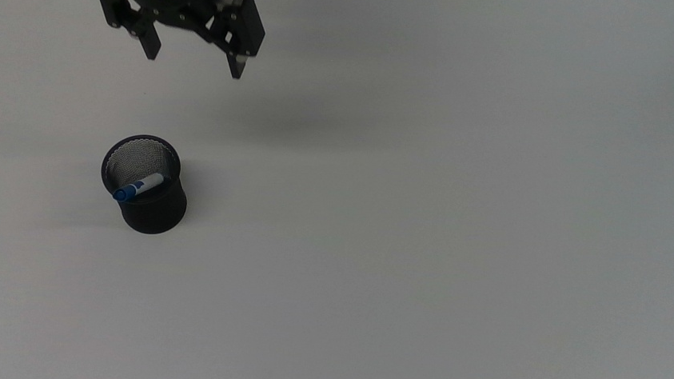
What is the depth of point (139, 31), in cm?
68.3
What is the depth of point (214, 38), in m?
0.647
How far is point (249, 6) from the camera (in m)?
0.628
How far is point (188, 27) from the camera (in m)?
0.643
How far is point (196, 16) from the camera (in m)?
0.634
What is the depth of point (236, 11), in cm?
61.2
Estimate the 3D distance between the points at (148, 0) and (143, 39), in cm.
10.8
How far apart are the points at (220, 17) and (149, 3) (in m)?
0.081
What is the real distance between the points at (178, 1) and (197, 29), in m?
0.050
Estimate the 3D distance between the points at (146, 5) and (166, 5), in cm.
1.7
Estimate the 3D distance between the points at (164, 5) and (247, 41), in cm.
8.3
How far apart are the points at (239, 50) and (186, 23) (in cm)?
5.8
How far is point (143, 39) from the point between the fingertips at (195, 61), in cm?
5.5
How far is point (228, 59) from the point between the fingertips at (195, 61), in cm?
5.6
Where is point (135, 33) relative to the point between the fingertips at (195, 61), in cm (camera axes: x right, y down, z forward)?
-5.3, -2.0, -3.4
